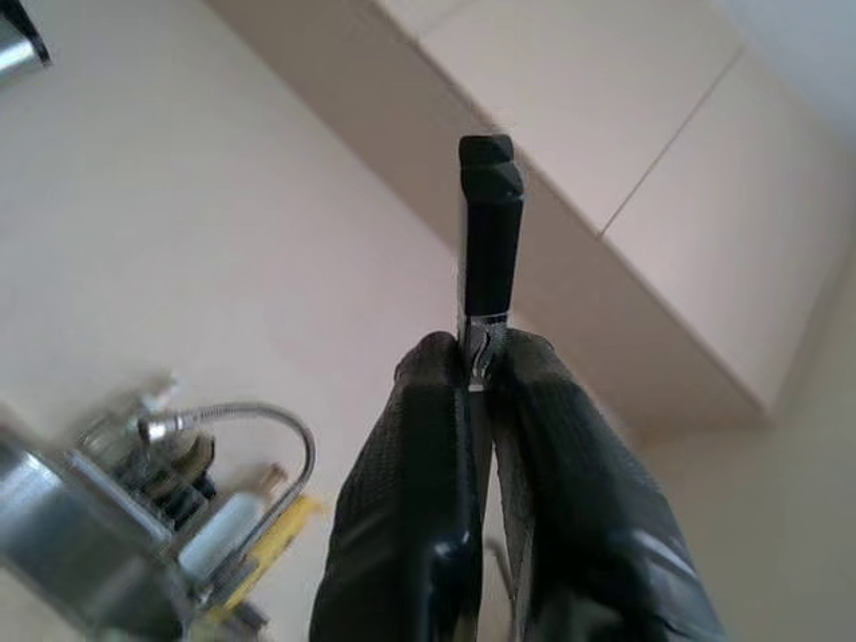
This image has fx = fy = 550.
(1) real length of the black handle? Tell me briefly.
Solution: Roughly 0.028 metres at its longest.
